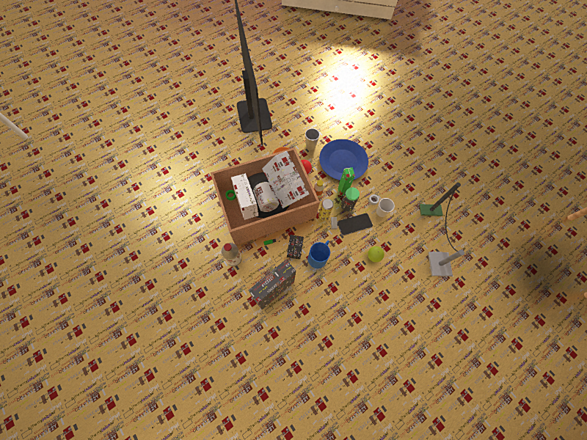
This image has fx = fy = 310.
**Question:** How far off is the box at pixel (345, 180) from whoever took this picture?
[A] 1.4 metres [B] 2.1 metres
**Answer:** A

**Question:** How far do you reckon pixel (282, 192) is from the cup at pixel (385, 206)?
[A] 0.5 metres [B] 1.1 metres
**Answer:** A

**Question:** From where this photo was taken, how far away is the cup at pixel (385, 206)?
[A] 3.0 metres [B] 0.7 metres [C] 1.5 metres [D] 6.1 metres
**Answer:** C

**Question:** how far away is the jar at pixel (350, 199) from the camera in this shot
[A] 0.6 metres [B] 1.4 metres [C] 0.9 metres
**Answer:** B

**Question:** Distance, pixel (253, 389) to the jar at pixel (350, 199)?
[A] 0.9 metres [B] 0.5 metres
**Answer:** A

**Question:** Say whether pixel (240, 22) sits closer to the lens than pixel (274, 131) does.
[A] Yes [B] No
**Answer:** A

**Question:** How much distance separates the camera from the mug at pixel (318, 254)?
[A] 1.4 metres [B] 2.6 metres [C] 4.7 metres [D] 8.6 metres
**Answer:** A

